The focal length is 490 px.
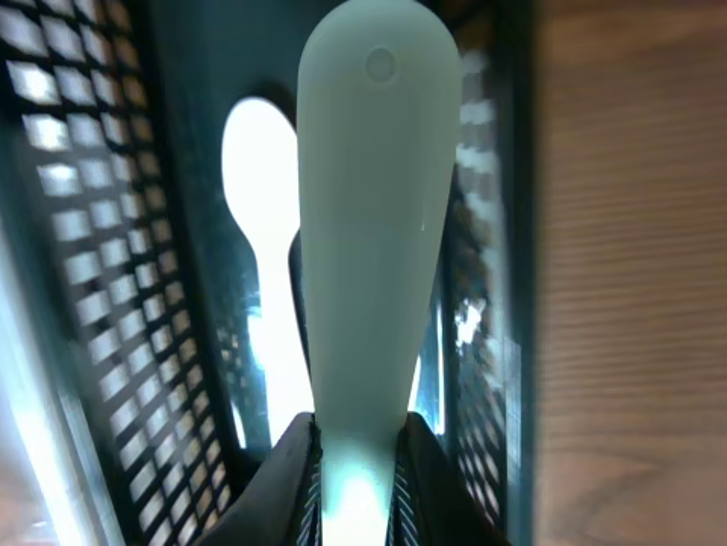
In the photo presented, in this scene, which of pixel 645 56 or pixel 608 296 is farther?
pixel 608 296

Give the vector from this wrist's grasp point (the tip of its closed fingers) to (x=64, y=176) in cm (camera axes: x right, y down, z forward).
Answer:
(-8.1, -6.1, 3.9)

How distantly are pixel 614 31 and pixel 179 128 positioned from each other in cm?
16.5

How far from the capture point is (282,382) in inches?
8.54

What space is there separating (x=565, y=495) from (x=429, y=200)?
0.222 meters

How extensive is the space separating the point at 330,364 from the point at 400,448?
0.066 feet

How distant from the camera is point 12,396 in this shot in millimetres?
237

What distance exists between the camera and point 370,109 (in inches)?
2.60

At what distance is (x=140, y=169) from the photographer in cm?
16.9

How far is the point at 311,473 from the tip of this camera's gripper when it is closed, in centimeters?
1.8

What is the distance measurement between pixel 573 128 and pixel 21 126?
180mm

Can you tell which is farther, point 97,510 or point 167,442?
point 167,442

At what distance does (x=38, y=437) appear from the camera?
9.59 inches

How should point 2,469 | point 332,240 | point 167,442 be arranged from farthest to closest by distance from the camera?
1. point 2,469
2. point 167,442
3. point 332,240

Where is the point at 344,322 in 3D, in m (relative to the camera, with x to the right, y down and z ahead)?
(-0.003, 0.008, 0.079)

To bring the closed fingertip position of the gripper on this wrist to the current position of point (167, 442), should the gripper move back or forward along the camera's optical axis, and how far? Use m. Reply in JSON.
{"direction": "forward", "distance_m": 0.080}

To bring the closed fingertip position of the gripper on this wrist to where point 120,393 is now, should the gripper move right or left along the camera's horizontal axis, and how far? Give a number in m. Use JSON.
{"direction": "left", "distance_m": 0.073}

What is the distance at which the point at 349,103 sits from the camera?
0.216ft

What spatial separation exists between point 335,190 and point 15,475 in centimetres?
27.2

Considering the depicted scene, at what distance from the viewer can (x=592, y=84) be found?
18.3cm

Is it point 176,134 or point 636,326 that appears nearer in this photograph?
point 176,134

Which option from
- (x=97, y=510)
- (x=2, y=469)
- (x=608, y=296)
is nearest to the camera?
(x=97, y=510)

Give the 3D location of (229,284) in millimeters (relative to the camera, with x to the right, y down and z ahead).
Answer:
(-56, 5, 205)

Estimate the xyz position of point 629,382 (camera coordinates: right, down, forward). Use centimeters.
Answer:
(11.8, 4.8, 21.8)

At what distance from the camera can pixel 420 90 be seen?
0.214ft

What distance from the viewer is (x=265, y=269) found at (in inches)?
7.86
